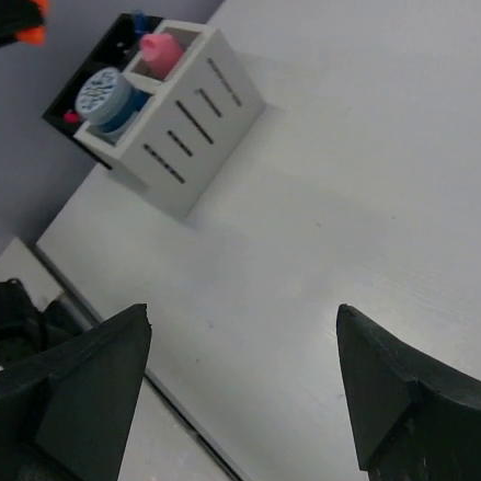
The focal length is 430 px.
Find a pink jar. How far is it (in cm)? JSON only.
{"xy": [159, 47], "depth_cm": 47.0}
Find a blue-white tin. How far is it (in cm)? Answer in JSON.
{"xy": [102, 93], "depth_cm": 45.8}
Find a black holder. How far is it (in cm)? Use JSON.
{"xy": [59, 106], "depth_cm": 58.4}
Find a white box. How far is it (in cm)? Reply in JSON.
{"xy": [185, 132], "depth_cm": 50.7}
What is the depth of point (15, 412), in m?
0.069
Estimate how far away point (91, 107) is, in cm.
45.8
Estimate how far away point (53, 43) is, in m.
0.638
